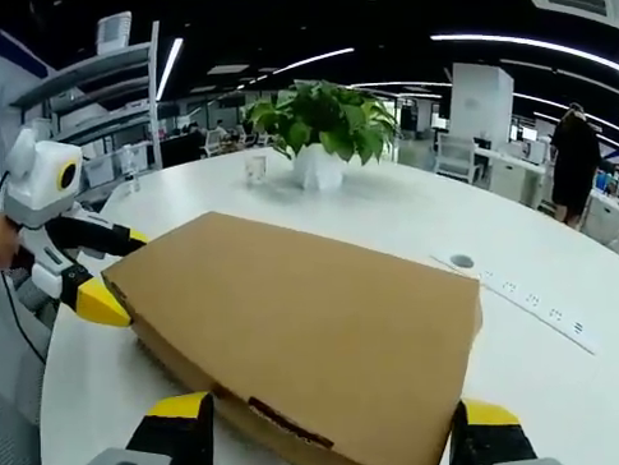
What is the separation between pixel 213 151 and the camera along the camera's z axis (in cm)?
499.9

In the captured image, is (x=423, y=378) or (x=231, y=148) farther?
(x=231, y=148)

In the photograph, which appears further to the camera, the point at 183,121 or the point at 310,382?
the point at 183,121

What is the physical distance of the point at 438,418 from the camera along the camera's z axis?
0.253 ft

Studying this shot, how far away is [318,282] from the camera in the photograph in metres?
0.165

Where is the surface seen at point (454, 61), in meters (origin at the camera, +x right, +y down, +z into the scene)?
(2.809, -3.662, 4.143)

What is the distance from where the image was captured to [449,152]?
2.826 meters

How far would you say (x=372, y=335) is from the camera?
0.401 feet

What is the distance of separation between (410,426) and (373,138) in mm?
617

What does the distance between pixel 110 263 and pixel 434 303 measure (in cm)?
52.4

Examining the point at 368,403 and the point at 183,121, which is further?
the point at 183,121

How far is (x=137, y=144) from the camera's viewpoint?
1839 mm

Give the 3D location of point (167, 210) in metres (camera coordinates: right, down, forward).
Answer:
(-0.381, -0.072, 0.657)

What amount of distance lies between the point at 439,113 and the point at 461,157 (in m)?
3.294

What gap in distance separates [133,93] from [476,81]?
5836 mm

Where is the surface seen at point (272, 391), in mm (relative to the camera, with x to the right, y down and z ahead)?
(-16, 64, 96)

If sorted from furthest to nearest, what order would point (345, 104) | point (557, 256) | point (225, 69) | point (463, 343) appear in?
point (225, 69)
point (345, 104)
point (557, 256)
point (463, 343)

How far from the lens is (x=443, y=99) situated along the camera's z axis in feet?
16.678

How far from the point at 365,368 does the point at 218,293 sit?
101 mm

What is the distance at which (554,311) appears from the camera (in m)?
0.244

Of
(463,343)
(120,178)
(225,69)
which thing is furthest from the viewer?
(225,69)

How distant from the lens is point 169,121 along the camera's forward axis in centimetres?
558.4

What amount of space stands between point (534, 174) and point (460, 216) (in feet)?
8.876
